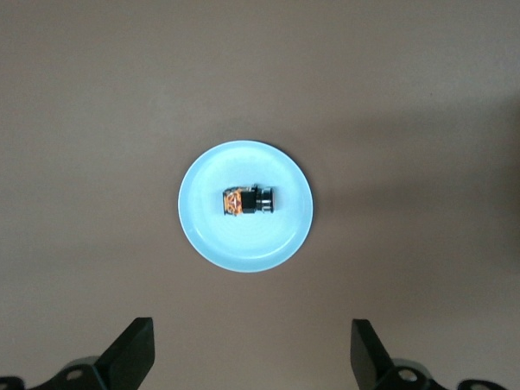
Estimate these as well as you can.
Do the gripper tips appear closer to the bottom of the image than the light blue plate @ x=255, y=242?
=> Yes.
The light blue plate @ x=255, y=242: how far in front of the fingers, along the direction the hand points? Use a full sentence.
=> Along the gripper's pointing direction, the light blue plate @ x=255, y=242 lies ahead of the fingertips by 32.3 centimetres.
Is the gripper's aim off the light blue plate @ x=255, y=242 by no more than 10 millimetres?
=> No
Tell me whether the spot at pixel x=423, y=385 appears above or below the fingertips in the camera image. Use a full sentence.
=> The spot at pixel x=423, y=385 appears below the fingertips in the camera image.
